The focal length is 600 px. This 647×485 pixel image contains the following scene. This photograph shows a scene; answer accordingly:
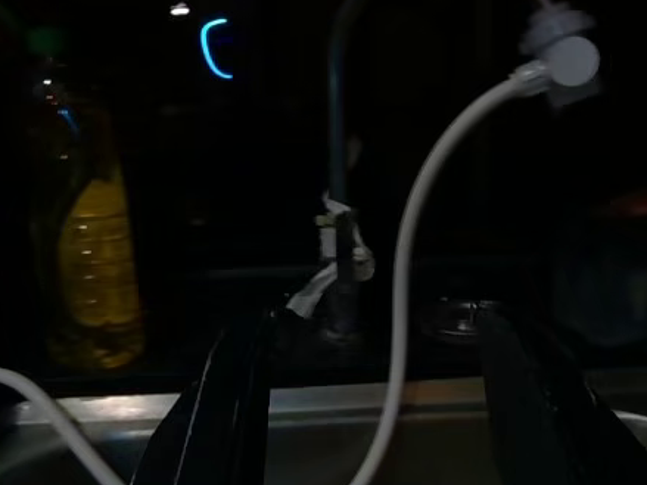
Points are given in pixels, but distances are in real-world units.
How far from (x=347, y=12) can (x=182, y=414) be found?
1.297 ft

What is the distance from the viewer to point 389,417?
1.434 ft

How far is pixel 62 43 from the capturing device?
1.402ft

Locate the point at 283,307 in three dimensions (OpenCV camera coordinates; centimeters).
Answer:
(-3.6, 5.7, 53.5)

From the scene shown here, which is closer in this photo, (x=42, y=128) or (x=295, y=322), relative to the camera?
(x=42, y=128)

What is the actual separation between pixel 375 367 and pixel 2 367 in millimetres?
284

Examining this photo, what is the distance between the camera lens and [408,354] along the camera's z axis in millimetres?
480

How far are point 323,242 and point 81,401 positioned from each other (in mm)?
220

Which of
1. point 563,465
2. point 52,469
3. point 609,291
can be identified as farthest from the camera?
point 609,291

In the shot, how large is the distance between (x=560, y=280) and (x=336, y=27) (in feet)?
0.92

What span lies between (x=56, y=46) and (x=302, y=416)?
1.065 ft

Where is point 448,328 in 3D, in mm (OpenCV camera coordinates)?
(105, 71, 501)

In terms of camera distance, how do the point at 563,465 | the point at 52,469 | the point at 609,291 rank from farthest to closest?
the point at 609,291, the point at 52,469, the point at 563,465

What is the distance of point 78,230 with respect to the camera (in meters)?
0.46

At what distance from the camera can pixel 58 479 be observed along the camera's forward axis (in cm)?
41.4

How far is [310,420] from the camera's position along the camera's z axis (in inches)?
17.65

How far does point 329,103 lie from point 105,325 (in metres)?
0.25

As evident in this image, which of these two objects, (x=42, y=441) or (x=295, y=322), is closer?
(x=42, y=441)

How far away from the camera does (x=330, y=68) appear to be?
0.44 metres

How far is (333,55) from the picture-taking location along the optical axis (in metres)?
0.44

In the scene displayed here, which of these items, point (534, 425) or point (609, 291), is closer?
point (534, 425)

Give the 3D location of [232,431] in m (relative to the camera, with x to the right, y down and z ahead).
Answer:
(-0.011, 0.023, 0.073)

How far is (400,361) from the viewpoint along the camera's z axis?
445mm
